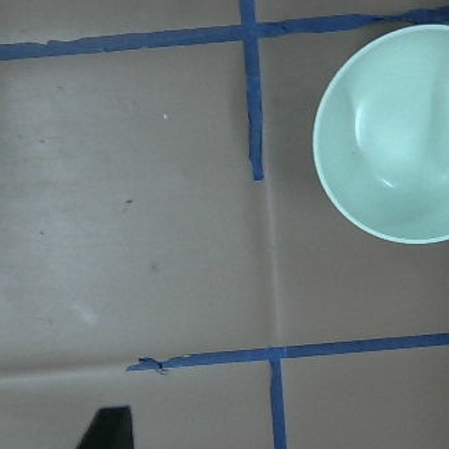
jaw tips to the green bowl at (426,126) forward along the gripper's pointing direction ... 28.1 cm
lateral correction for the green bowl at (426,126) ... right
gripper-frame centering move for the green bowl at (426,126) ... right by 8.8 cm, then up by 6.9 cm
